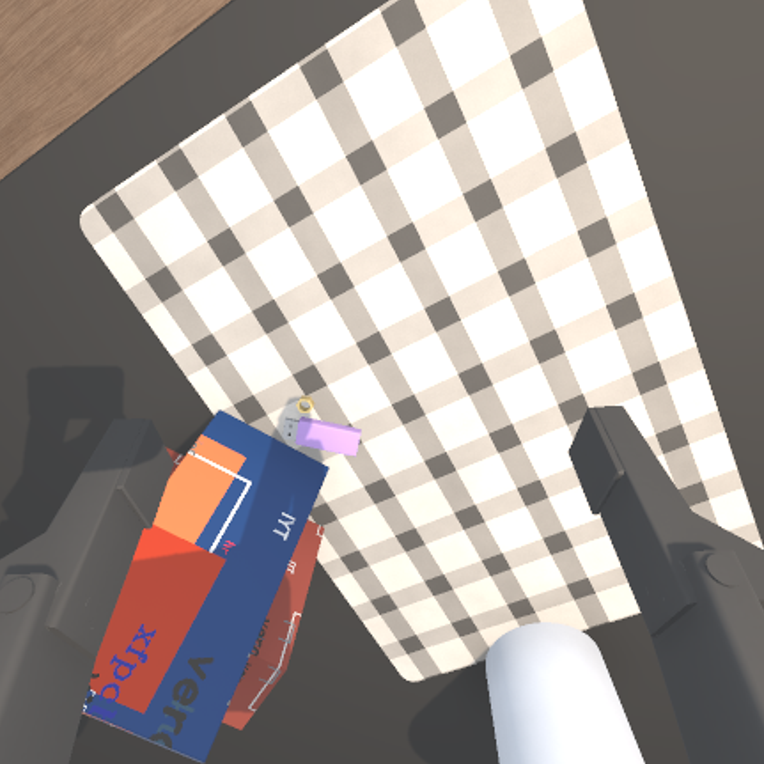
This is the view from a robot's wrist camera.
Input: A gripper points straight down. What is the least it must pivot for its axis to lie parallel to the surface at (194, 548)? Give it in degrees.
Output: 21°
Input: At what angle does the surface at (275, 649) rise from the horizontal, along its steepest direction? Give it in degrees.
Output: 90°
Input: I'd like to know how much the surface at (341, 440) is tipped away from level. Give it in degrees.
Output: 2°
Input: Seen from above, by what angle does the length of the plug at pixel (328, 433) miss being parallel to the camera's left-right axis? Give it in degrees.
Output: 11°
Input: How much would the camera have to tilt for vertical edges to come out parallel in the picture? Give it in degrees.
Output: 67°
